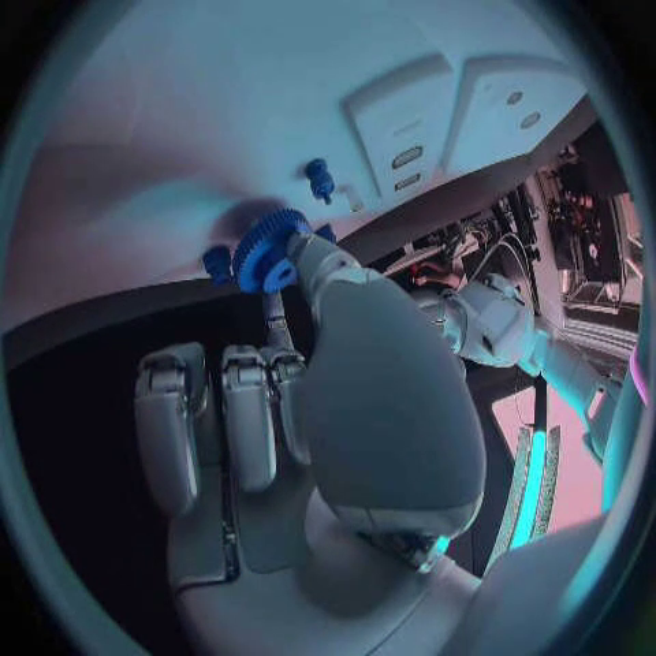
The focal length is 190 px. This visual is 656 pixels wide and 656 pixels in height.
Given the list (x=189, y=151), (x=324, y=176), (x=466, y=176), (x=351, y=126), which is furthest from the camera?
(x=466, y=176)

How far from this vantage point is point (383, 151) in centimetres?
8.5

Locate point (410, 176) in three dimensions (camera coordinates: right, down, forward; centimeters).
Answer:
(7.2, -10.0, 12.2)

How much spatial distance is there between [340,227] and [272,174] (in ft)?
0.42

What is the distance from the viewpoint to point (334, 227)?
0.642ft

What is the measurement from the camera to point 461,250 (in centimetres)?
108.7

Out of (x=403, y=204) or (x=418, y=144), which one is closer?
(x=418, y=144)

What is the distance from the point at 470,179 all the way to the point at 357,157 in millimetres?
208

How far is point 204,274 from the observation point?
146 mm

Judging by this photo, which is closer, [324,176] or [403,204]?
[324,176]

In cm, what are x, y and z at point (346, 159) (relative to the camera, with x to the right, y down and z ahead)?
(1.5, -8.4, 9.6)

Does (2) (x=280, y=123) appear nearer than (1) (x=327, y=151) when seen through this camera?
Yes

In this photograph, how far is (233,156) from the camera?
62mm

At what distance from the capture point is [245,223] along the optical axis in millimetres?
114

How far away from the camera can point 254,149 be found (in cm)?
6.5

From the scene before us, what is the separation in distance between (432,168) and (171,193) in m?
0.19

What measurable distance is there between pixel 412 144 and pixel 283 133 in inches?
3.09

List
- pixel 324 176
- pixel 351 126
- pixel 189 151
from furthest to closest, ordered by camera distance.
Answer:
pixel 324 176, pixel 351 126, pixel 189 151

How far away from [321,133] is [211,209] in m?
0.07

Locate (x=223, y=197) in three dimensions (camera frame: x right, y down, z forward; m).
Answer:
(-0.054, -0.057, 0.082)

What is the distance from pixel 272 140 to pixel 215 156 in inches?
1.02

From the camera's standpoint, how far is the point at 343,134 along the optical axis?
7.6cm

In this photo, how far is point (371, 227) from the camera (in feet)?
0.81
